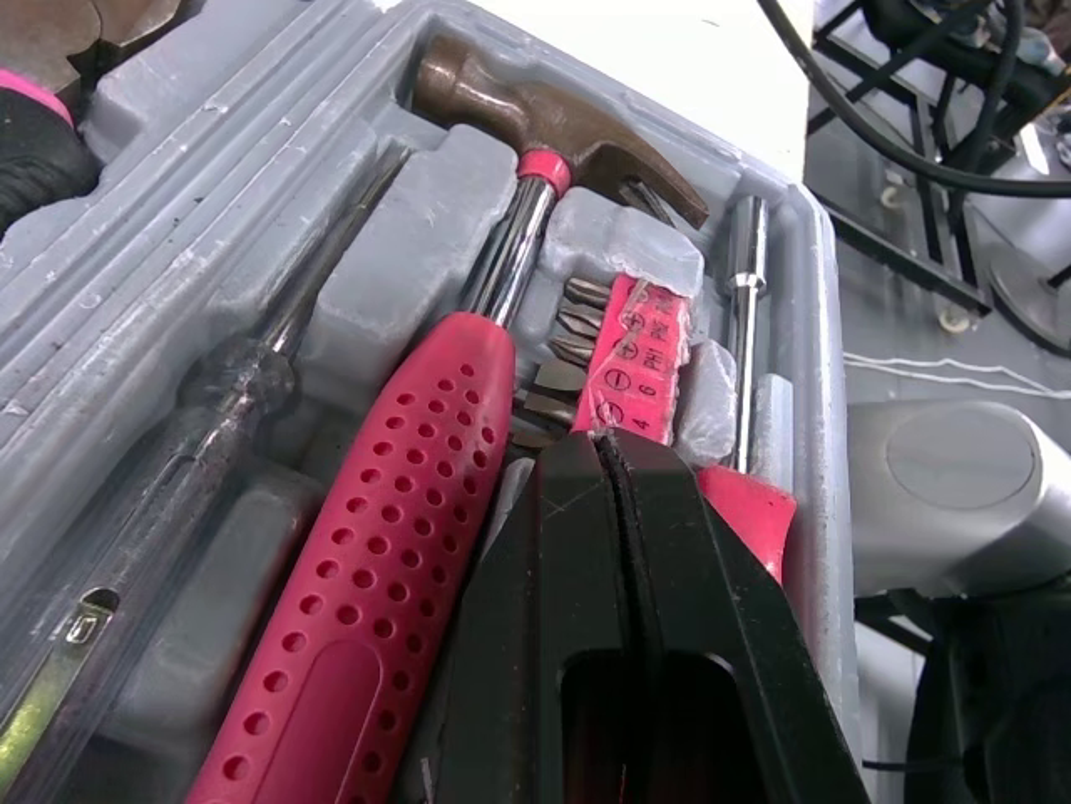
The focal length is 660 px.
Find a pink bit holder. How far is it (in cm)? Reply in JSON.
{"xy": [626, 359], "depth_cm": 12.5}
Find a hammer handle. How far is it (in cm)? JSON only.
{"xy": [384, 553], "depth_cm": 8.8}
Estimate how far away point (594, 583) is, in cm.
6.3
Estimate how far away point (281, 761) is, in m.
0.072
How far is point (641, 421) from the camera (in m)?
0.118
